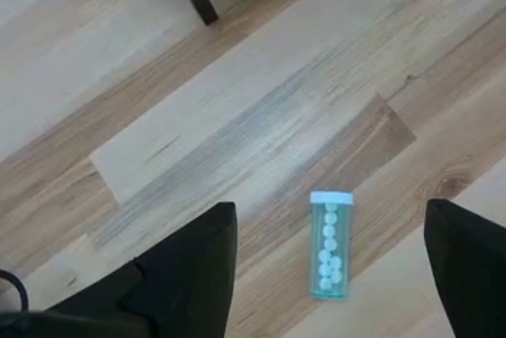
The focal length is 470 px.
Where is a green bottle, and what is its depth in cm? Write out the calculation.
Pixel: (329, 243)
Endpoints: (331, 192), (331, 299)
Apparent size = 299 - 192 = 107 px
True size: about 6.6 cm
Distance = focal length * true size / apparent size = 470 * 6.6 / 107 = 29.0 cm
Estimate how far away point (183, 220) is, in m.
0.310
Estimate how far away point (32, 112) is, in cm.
33.9
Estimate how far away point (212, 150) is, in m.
0.320
